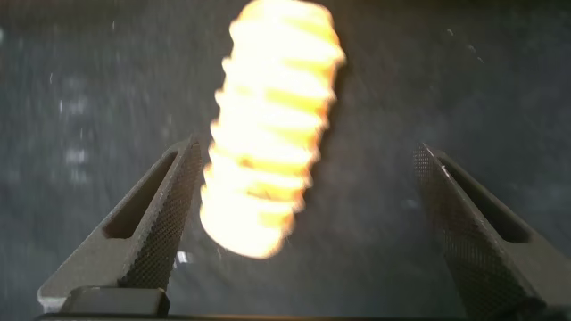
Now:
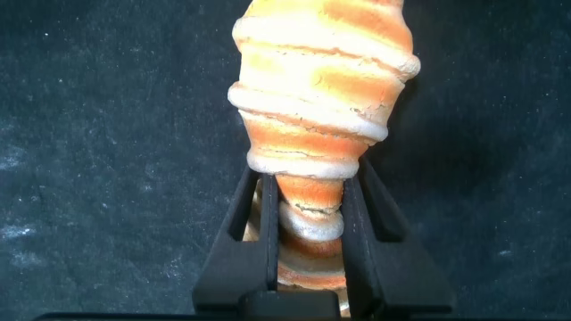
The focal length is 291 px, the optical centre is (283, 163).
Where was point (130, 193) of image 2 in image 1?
[154, 135]
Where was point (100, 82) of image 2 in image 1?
[144, 60]
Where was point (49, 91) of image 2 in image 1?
[112, 63]
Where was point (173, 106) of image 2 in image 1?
[188, 79]
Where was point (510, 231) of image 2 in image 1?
[410, 185]
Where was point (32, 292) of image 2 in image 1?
[78, 203]
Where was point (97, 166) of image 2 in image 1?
[135, 115]
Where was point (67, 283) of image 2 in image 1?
[102, 198]
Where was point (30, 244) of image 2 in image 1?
[82, 167]
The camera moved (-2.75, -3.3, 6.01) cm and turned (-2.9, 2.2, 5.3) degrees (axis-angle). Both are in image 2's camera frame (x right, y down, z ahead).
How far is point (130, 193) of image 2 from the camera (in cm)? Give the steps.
Match in image 1: (154, 135)
Lens distortion: small
Corrected for the turn = (154, 135) rotated by (2.9, -2.2, -5.3) degrees = (137, 132)
Disparity in y = 132 - 193 = -61 px
Pixels from centre = 132 - 163 = -31 px
Depth = (focal length * move down - pixels from centre * move ahead) / disparity = (291 * (-3.3) - (-31) * 6.01) / (-61) = (-960.3 - (-186.31)) / (-61) = -773.99 / (-61) = 12.7 cm
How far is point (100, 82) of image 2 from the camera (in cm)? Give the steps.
Match in image 1: (144, 60)
Lens distortion: small
Corrected for the turn = (144, 60) rotated by (2.9, -2.2, -5.3) degrees = (117, 55)
Disparity in y = 55 - 82 = -27 px
Pixels from centre = 55 - 163 = -108 px
Depth = (focal length * move down - pixels from centre * move ahead) / disparity = (291 * (-3.3) - (-108) * 6.01) / (-27) = (-960.3 - (-649.08)) / (-27) = -311.22 / (-27) = 11.5 cm
